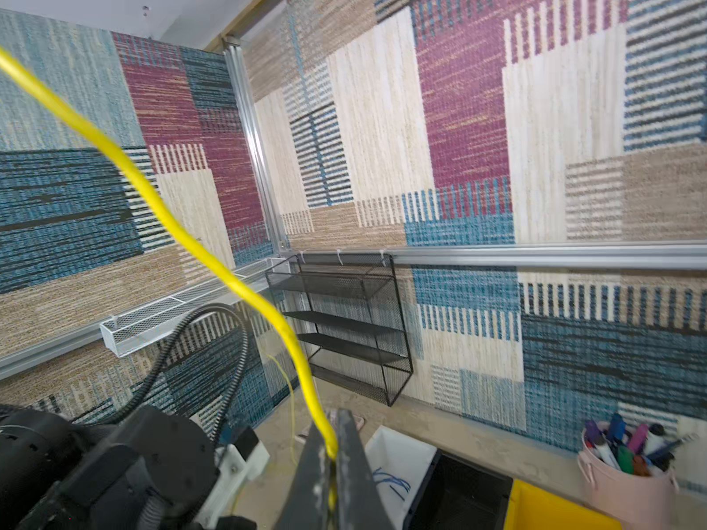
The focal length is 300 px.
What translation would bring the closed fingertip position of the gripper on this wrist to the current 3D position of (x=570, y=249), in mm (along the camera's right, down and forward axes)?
(339, -72, 390)

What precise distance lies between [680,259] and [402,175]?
0.43 meters

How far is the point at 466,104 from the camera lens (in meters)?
0.53

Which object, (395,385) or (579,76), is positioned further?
(395,385)

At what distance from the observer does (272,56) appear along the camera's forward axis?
74.0 centimetres

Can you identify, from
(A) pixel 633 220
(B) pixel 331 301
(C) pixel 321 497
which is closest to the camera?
(C) pixel 321 497

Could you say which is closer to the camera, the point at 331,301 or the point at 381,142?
the point at 381,142

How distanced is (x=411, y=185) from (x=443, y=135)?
11.1cm

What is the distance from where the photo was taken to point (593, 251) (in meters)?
0.47

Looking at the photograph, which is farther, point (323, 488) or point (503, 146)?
point (503, 146)

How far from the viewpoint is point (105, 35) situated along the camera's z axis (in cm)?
57.9

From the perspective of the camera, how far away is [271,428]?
78.5 cm

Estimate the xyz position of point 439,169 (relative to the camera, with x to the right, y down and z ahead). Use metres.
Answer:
(0.167, -0.177, 0.601)

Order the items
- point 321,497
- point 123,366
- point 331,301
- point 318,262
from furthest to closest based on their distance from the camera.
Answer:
point 331,301 → point 318,262 → point 123,366 → point 321,497

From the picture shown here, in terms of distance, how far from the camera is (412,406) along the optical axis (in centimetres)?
78.6

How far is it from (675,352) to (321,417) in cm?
66.3

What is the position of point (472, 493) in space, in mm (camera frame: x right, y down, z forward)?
(202, 368, 535)

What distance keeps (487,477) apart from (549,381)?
228 mm

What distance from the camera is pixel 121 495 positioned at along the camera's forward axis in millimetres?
163

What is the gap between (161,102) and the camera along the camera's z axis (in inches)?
26.17

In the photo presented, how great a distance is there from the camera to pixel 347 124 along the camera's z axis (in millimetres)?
676

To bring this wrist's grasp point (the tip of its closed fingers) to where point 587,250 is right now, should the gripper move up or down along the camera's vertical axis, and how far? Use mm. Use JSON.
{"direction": "up", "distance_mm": 70}

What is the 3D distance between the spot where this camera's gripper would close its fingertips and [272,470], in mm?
712

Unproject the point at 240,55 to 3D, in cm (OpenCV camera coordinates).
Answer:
(-31.5, -54.4, 79.9)

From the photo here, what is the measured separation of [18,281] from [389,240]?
0.72m

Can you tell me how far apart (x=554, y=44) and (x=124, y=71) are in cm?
80.3

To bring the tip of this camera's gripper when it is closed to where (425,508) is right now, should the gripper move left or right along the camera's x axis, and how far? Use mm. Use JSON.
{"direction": "right", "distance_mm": 121}
